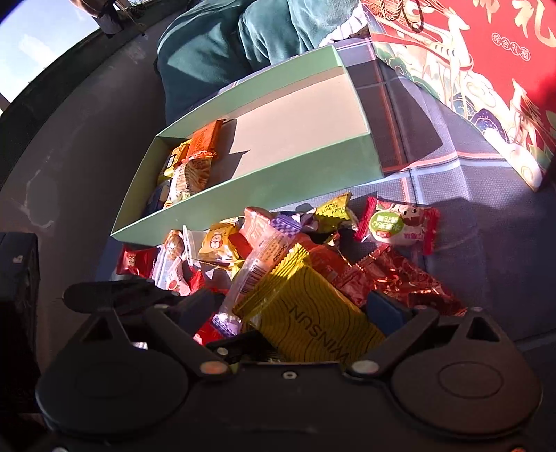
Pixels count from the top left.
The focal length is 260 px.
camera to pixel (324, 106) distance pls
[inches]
~12.9in
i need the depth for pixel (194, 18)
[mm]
~559mm
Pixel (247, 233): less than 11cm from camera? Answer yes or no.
No
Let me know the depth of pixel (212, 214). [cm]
~28.2cm
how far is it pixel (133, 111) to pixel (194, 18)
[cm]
~71.7cm
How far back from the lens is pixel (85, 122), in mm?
~816mm
